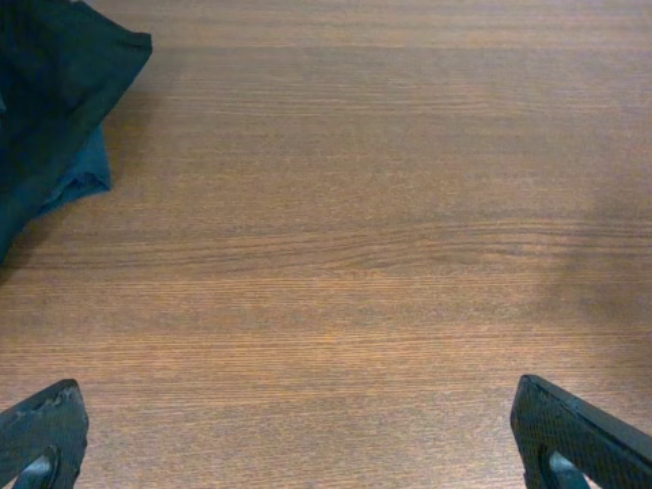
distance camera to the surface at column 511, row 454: 30.8 centimeters.
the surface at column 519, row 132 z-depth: 45.8 centimeters.
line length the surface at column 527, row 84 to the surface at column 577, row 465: 50.1 centimeters.
